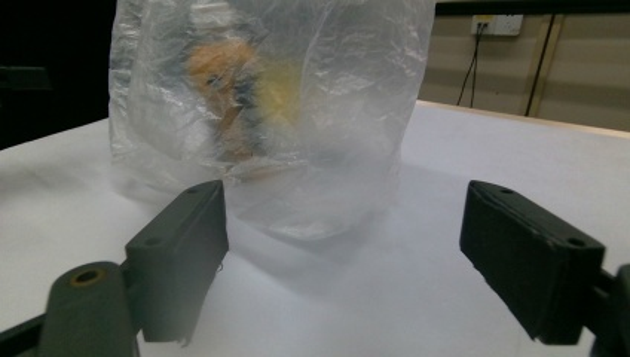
depth of the wall socket seen at (499, 24) relative to the spot at pixel (73, 173), how much more
(in cm) No need to be exact. Leave out the unit. Answer: 86
Depth ordering question: the spot at pixel (162, 325) in front of the bag seen at (275, 104) relative to the camera? Answer: yes
The spot at pixel (395, 336) or the spot at pixel (592, 94): which one is nearer the camera? Answer: spot at pixel (395, 336)
Depth comparison between the spot at pixel (46, 256) and the spot at pixel (519, 106): which is farther? Answer: spot at pixel (519, 106)
From the camera, how far is the spot at pixel (329, 207) in cm? No need to be exact. Leave out the unit. Answer: 24
What's the spatial distance between the wall socket seen at (499, 24) and the bag seen at (275, 104) in cm? No need to be exact. Leave out the unit. Answer: 139
